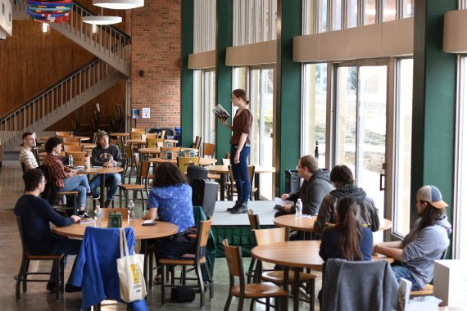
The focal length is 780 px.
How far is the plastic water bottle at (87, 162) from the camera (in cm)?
1130.5
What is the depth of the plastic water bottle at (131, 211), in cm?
710.2
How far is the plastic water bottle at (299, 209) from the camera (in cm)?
729.7
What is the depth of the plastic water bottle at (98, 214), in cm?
701.6
